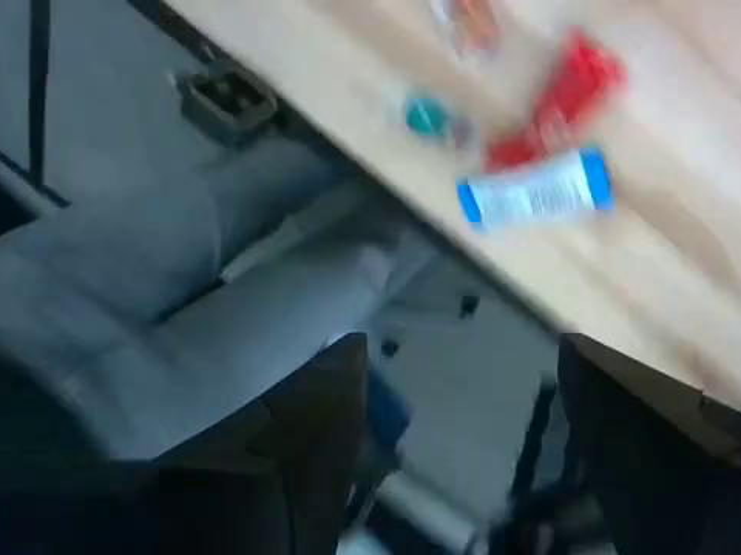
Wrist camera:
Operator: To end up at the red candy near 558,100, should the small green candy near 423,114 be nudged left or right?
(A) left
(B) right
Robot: (B)
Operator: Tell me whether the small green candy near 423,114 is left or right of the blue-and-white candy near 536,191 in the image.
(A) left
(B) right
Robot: (A)
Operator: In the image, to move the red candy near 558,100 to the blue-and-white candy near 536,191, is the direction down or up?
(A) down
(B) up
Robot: (A)
